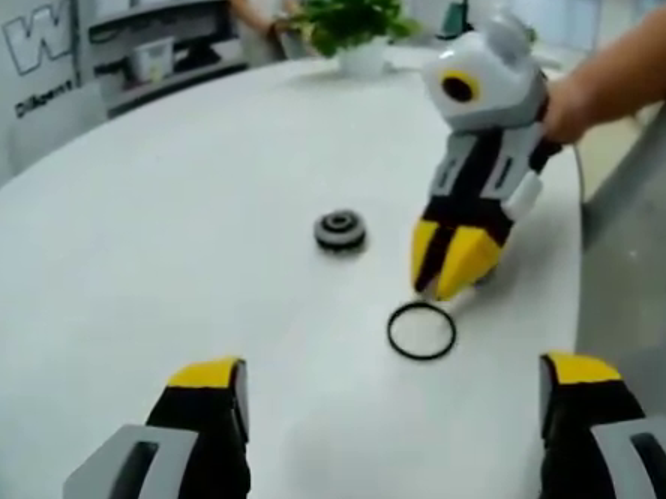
Input: Depth to the spot at (267,138), please. Give it in centimeters. Answer in a sentence.
Output: It's roughly 47.1 centimeters from the lens.
Input: Checking: how far is the spot at (548,210) from my camera right now in centimeters? Answer in a sentence.
Output: The spot at (548,210) sits about 27.9 centimeters away.
Input: What's the difference between how far the spot at (494,101) is and how far the spot at (240,453) is from the camera in centimeters? Tell me briefly.
Output: About 8.9 centimeters.
Input: How far does the camera sit from the spot at (635,155) in centimeters? Tell me briefly.
Output: Depth: 20.8 centimeters.
Input: what depth is the spot at (558,245) at
Give it in centimeters. Answer in a sentence.
Output: The spot at (558,245) sits about 23.7 centimeters away.
Input: The spot at (245,309) is how far from the camera in centimeters? Tell me briefly.
Output: Looks like 22.0 centimeters.
Input: What is the true 3D distance from the spot at (548,210) to the spot at (558,245) in centimeters? Answer in a sentence.
Output: I'd say 6.1 centimeters.
Input: I need the actual distance from the spot at (267,138) to the spot at (494,101), not the on-screen one. Give it in centimeters. Answer in a sentence.
Output: It's about 37.3 centimeters.
